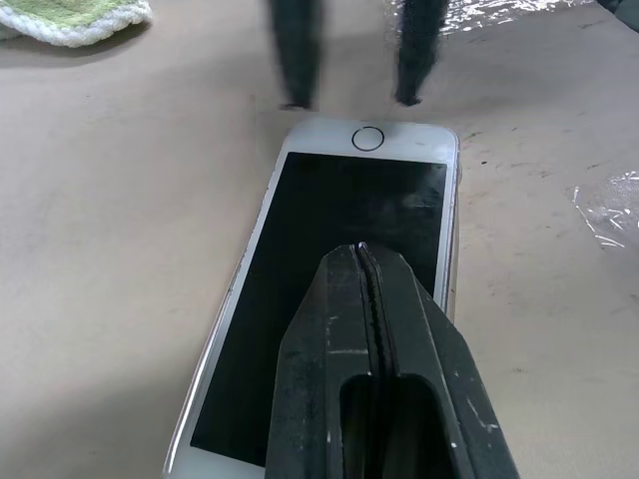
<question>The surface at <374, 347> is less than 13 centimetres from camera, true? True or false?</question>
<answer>True</answer>
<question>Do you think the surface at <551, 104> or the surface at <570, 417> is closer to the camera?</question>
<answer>The surface at <570, 417></answer>
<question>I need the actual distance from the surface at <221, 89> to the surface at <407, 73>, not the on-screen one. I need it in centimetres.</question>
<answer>9.3 centimetres</answer>
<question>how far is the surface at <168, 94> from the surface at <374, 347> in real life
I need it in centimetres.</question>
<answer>15.6 centimetres</answer>
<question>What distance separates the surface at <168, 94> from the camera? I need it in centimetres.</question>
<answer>17.2 centimetres</answer>
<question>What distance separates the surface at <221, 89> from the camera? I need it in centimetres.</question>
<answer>16.8 centimetres</answer>
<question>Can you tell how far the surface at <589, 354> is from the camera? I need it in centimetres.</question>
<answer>9.1 centimetres</answer>
